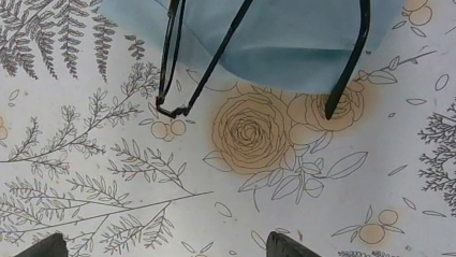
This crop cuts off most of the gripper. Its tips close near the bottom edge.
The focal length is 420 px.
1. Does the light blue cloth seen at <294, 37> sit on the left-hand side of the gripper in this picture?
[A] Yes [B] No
B
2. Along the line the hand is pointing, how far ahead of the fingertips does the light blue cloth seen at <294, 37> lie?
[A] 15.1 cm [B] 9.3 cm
B
